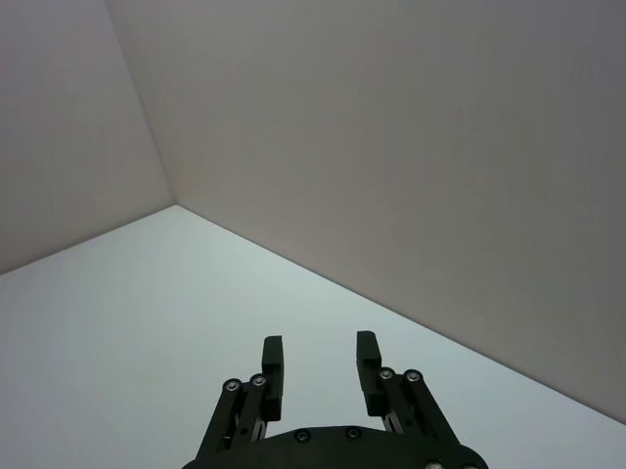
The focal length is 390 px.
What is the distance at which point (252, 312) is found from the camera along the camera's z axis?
21.19 inches

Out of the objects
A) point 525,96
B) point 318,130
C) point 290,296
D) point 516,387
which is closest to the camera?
point 525,96

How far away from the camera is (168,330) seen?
1.765ft

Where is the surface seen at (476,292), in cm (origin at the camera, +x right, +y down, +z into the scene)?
(16.6, 5.7, 38.0)

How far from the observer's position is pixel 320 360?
0.448 metres

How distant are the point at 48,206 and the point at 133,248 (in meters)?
0.183

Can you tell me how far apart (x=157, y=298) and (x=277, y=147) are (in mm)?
305

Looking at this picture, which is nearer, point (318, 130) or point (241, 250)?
point (318, 130)

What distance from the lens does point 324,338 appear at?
18.71 inches

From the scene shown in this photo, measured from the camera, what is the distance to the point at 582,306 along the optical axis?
306 millimetres

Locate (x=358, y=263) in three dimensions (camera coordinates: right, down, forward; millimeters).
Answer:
(64, 37, 504)

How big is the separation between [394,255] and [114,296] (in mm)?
460

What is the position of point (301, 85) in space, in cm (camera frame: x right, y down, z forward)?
(-0.9, -16.9, 43.5)

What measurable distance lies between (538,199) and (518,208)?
1.8 centimetres

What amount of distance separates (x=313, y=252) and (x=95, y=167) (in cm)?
50.6

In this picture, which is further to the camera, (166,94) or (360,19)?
(166,94)

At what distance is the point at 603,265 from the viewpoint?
280 mm

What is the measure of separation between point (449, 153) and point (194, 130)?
0.501 meters

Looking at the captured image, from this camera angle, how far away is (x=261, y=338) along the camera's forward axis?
19.38 inches

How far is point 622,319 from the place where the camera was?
0.288 meters

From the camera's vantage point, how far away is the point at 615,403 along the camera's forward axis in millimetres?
322

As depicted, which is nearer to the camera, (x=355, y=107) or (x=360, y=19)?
(x=360, y=19)

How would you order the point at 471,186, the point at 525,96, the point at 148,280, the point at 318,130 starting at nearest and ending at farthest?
1. the point at 525,96
2. the point at 471,186
3. the point at 318,130
4. the point at 148,280
